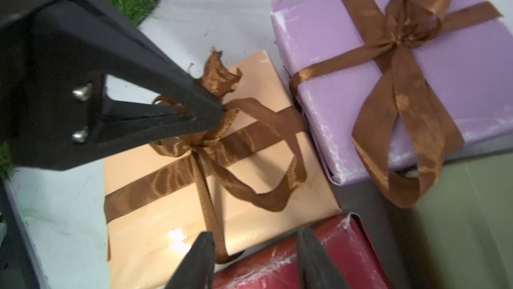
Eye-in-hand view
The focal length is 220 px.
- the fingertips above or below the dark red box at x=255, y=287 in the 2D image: above
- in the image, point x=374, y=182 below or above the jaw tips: above
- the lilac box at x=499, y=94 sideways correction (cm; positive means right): 13.8
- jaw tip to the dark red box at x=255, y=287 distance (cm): 5.2
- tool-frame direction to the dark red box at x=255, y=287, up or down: down
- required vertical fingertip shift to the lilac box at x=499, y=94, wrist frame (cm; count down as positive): -4.2
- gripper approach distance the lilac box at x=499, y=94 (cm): 5.5
